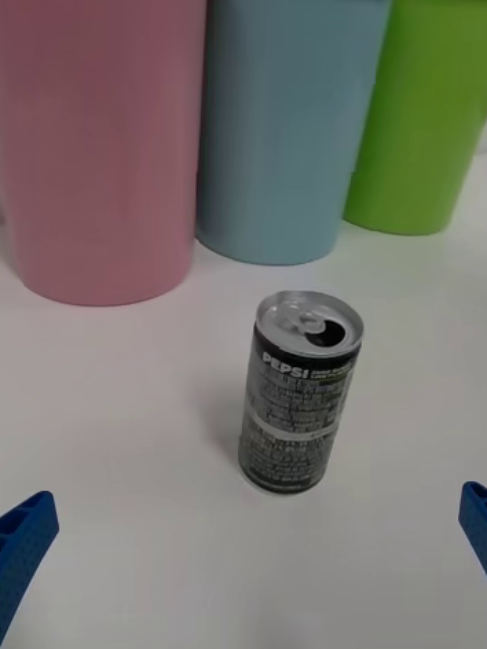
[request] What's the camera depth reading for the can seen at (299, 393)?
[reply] 25.0 centimetres
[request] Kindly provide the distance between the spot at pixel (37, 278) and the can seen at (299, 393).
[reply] 26.0 centimetres
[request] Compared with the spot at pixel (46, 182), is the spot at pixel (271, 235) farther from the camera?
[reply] yes
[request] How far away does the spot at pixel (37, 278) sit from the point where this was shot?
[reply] 42.2 centimetres
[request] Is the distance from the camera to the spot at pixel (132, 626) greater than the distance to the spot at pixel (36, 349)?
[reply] no
